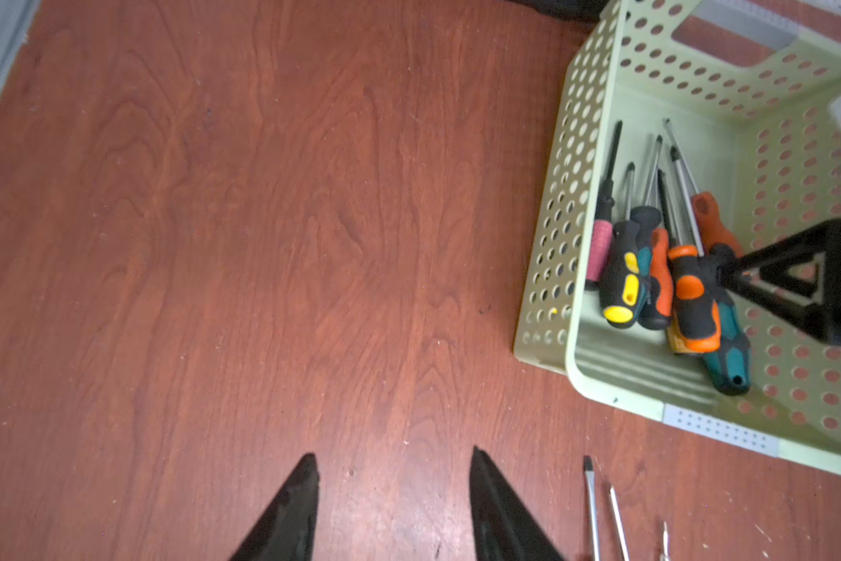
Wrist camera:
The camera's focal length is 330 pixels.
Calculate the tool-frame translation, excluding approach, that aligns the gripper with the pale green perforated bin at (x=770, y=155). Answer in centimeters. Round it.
In the gripper's frame, pointing the fingers straight at the pale green perforated bin at (x=770, y=155) calls for a shift of 35 cm to the right and 4 cm up.
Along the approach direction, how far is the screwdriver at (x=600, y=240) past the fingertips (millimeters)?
Roughly 191 mm.
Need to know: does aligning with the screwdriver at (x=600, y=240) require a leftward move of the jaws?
Nope
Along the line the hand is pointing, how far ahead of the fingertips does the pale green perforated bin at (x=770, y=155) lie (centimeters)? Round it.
The pale green perforated bin at (x=770, y=155) is 26 cm ahead.
